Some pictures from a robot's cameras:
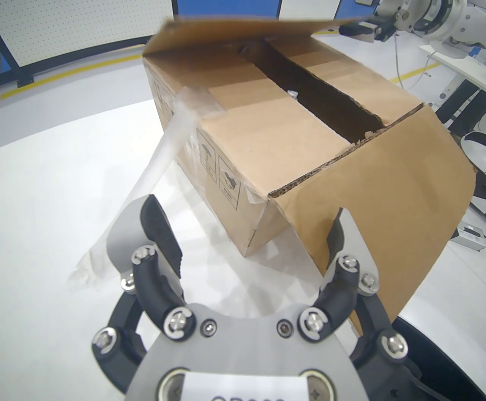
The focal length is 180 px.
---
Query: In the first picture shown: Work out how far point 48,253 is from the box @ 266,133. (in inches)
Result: 12.8 inches.
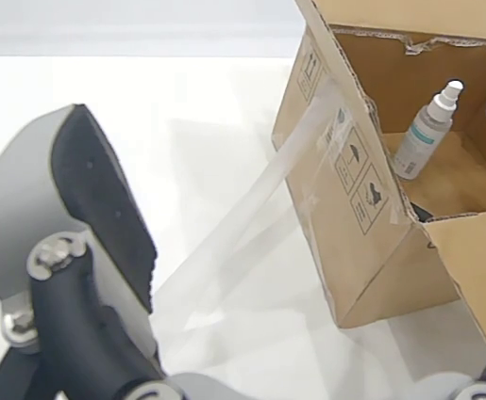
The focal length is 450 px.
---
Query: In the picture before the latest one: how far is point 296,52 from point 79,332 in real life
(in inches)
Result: 18.3 inches.
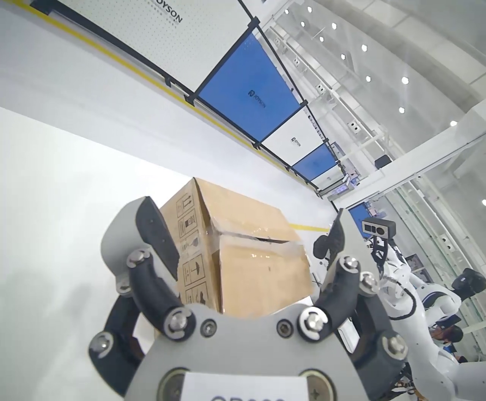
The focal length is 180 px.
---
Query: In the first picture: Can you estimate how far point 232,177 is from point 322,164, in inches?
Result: 2.8 inches.
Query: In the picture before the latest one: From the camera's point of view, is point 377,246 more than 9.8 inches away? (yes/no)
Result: Yes.
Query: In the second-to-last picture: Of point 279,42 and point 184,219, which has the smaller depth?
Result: Point 184,219.
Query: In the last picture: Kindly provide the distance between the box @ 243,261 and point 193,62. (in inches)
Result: 94.2 inches.
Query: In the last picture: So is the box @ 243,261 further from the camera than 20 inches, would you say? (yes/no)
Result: No.
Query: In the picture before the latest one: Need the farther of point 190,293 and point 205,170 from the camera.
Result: Point 205,170.
